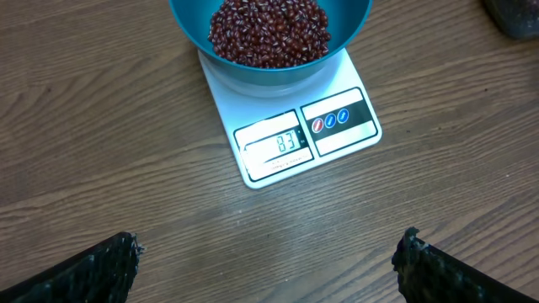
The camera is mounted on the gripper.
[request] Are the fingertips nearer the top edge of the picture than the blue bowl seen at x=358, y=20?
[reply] No.
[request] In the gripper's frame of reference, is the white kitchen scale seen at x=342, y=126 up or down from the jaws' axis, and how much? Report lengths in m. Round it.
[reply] Shift 0.03 metres down.
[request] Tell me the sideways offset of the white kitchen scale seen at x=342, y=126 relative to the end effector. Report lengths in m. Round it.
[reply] It's 0.07 metres to the right.
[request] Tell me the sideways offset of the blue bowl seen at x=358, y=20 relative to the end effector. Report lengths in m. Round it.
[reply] It's 0.07 metres to the right.
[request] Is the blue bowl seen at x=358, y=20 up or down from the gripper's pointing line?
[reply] Move up.
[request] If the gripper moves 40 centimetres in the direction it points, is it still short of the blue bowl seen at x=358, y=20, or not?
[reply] No.
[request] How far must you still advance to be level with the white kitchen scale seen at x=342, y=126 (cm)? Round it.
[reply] Roughly 19 centimetres.
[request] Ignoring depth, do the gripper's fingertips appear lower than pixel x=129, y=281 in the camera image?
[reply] No.
